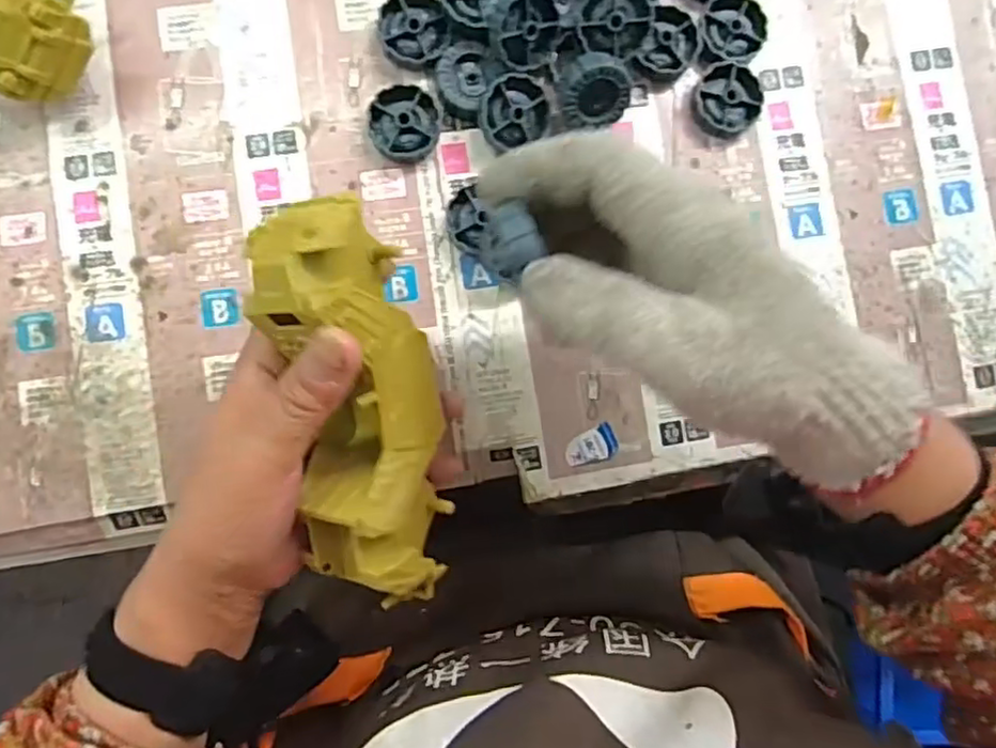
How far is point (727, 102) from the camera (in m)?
0.388
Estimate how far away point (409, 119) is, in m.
0.364
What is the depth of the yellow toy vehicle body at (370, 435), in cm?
28.9
